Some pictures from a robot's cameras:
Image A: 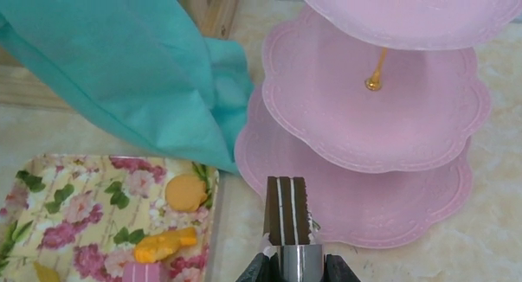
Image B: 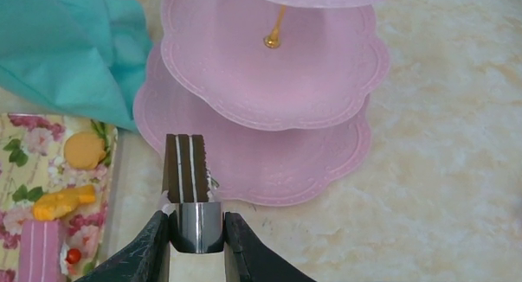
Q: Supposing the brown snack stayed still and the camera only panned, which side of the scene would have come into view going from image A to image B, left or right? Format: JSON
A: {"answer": "right"}
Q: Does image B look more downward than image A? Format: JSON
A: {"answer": "yes"}
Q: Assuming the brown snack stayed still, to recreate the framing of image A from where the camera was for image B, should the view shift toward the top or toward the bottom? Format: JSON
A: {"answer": "toward the top"}
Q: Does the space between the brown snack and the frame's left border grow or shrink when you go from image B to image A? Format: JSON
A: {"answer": "grow"}
